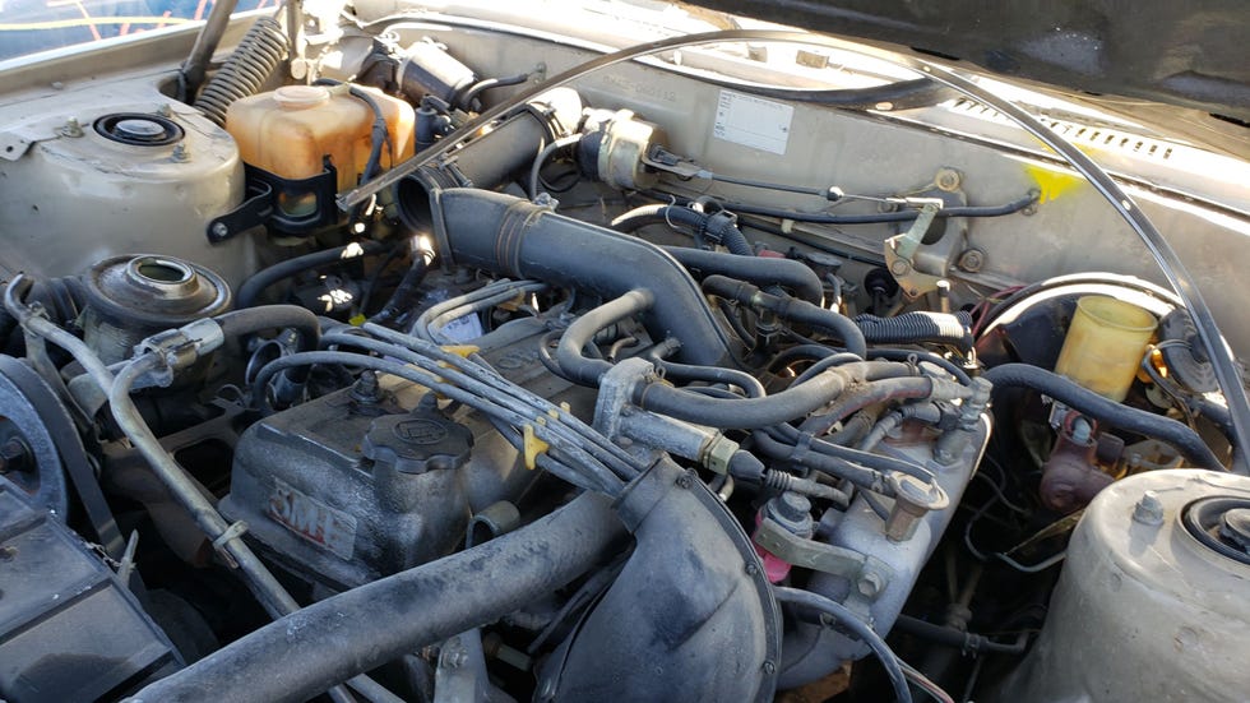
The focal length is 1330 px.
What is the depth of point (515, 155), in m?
1.340
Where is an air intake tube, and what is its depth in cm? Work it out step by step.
Position in the image: (582, 263)
Edges: (434, 199), (727, 337)
Size in pixels = √((727 - 434)² + (337 - 199)²) = 324 px
Actual size ≈ 26.7 cm
Depth = focal length · actual size / size in pixels = 1330 · 26.7 / 324 = 109.6 cm
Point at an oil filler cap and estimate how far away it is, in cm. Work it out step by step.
Position in the image: (417, 442)
Edges: (365, 440), (472, 443)
Size in pixels = √((472 - 365)² + (443 - 440)²) = 107 px
Actual size ≈ 7.1 cm
Depth = focal length · actual size / size in pixels = 1330 · 7.1 / 107 = 88.3 cm
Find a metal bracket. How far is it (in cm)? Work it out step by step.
Position in the image: (820, 555)
Edges: (755, 532), (888, 579)
Size in pixels = √((888 - 755)² + (579 - 532)²) = 141 px
Actual size ≈ 9.8 cm
Depth = focal length · actual size / size in pixels = 1330 · 9.8 / 141 = 92.4 cm
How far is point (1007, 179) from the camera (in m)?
1.228
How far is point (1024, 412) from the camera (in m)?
1.174
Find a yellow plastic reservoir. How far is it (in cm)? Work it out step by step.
Position in the image: (318, 130)
Edges: (226, 129), (412, 134)
Size in pixels = √((412 - 226)² + (134 - 129)²) = 186 px
Actual size ≈ 18.3 cm
Depth = focal length · actual size / size in pixels = 1330 · 18.3 / 186 = 130.9 cm
